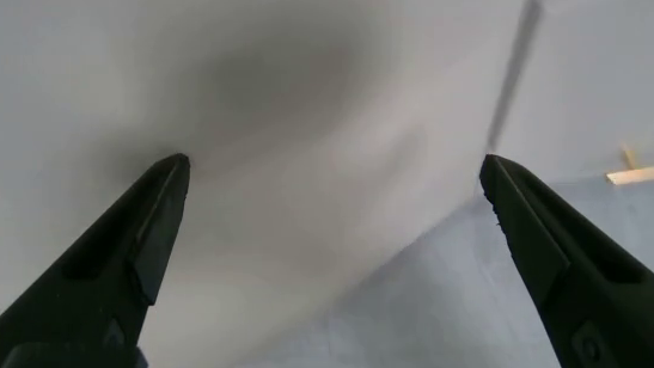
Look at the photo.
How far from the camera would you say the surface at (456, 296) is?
63.8 cm
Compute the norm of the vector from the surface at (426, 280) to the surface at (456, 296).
5.1 cm
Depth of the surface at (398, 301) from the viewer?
66.3 cm
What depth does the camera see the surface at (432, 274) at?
65.7 cm
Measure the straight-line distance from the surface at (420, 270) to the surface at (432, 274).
2.0 cm
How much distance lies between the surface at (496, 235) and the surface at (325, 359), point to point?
35.4 cm
